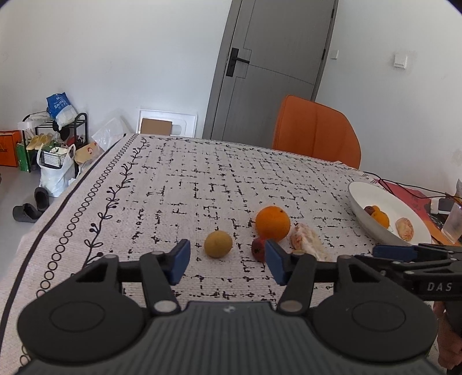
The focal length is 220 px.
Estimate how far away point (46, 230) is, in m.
0.160
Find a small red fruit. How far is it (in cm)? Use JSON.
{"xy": [257, 249], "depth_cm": 20.6}
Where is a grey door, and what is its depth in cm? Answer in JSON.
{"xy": [274, 66], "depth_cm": 145.2}
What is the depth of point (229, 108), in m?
1.590
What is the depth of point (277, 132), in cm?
71.4
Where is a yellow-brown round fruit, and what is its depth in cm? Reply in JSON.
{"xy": [218, 244], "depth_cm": 19.8}
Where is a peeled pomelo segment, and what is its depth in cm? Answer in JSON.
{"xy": [306, 243], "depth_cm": 21.8}
